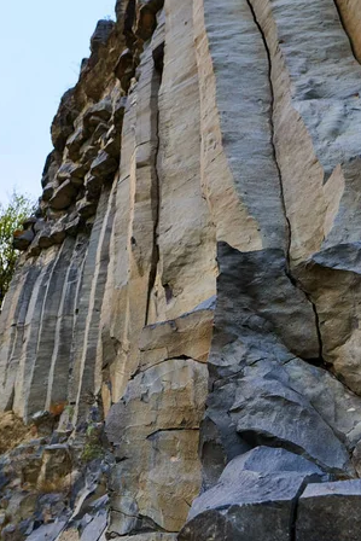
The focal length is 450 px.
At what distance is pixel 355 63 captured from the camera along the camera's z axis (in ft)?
15.9

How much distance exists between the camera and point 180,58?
7.03 metres

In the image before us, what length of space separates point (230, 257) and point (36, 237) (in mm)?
14078

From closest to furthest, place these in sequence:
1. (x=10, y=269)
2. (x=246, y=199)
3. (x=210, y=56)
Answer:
(x=246, y=199)
(x=210, y=56)
(x=10, y=269)

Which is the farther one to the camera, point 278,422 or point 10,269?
point 10,269

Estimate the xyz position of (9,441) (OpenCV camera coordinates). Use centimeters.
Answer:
(-431, 428, 1125)

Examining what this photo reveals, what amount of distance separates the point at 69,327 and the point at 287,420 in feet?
34.0

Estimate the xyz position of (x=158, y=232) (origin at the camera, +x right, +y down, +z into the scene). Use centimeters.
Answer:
(-30, -52, 612)

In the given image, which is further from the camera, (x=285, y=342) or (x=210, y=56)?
(x=210, y=56)

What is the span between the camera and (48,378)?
38.5ft

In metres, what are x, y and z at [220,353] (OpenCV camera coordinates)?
(0.28, 0.58, 3.18)

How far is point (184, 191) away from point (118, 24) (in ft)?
36.4

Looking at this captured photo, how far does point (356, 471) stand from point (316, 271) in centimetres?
137

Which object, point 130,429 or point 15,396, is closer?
point 130,429

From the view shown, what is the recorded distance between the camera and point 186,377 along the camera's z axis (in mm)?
3574

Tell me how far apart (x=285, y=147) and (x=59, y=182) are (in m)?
13.3

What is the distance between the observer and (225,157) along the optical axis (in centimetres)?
460

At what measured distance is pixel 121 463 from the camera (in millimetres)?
3835

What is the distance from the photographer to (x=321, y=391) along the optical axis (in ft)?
9.86

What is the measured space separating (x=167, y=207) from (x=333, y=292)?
3.10m

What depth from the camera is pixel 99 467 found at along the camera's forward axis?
6.84 meters

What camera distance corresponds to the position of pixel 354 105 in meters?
4.33

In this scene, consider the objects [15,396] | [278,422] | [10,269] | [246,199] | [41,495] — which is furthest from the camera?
[10,269]
